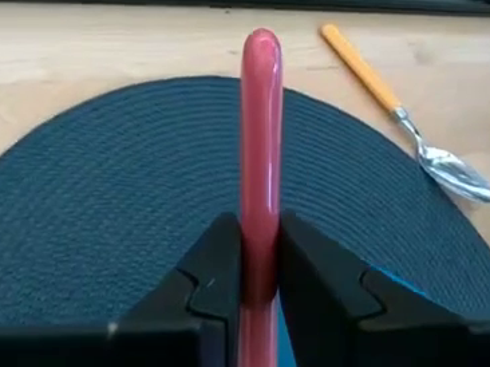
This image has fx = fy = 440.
How big is the gap between the gripper tips and the pink-handled utensil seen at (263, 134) (inches)? 1.1
